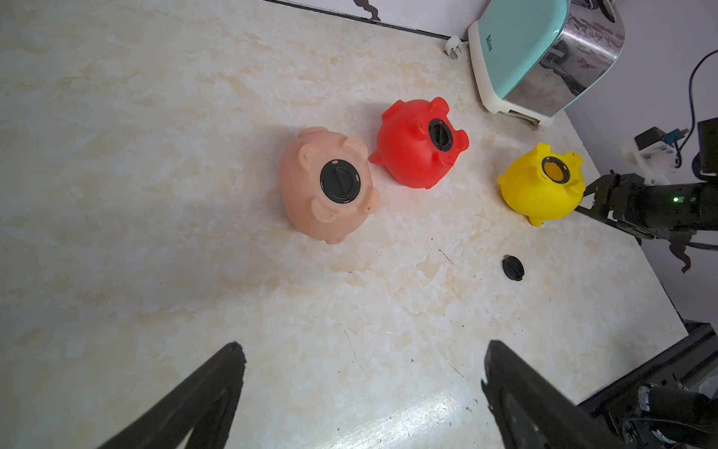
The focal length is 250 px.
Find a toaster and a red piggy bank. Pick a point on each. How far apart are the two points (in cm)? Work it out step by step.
Toaster: pixel (544, 47), depth ≈ 42.9 cm
Red piggy bank: pixel (420, 144), depth ≈ 31.4 cm
Gap in the image plane ≈ 30.3 cm
Depth gap = 42.9 - 31.4 = 11.5 cm
Total distance = √(gap in the image plane² + depth gap²) = √(30.3² + 11.5²) = 32.4 cm
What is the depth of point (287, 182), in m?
0.254
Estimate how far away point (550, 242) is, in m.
0.464
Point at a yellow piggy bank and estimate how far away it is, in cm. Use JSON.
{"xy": [542, 184], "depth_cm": 37.4}
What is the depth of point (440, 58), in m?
0.561
